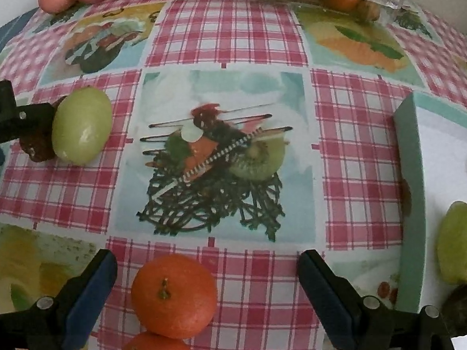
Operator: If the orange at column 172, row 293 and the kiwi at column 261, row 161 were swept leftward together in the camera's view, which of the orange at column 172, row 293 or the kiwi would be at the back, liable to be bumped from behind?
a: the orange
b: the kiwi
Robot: b
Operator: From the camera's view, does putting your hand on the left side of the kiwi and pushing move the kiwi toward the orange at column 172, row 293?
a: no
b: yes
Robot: a
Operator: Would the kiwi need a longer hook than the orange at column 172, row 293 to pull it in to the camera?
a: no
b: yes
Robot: b
